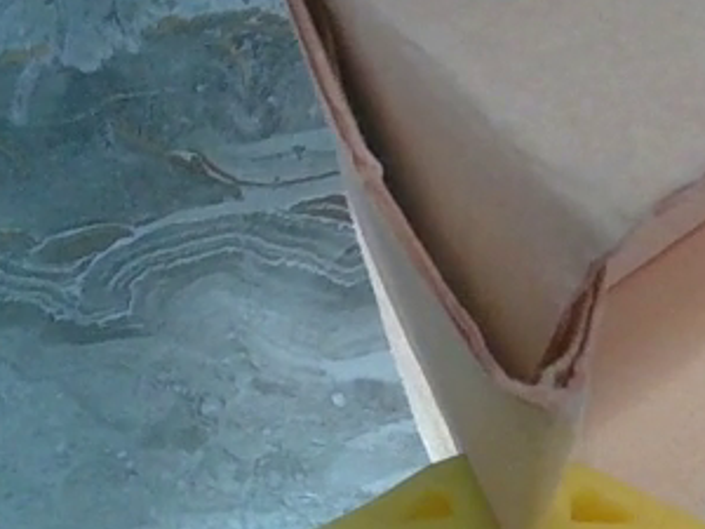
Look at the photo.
Relative to the camera, the point at (29,184) sits at a depth of 17.8 cm.
The depth of the point at (304,504) is 19.1 cm.
distance from the point at (384,396) to the point at (109,15) is roughly 9.1 cm
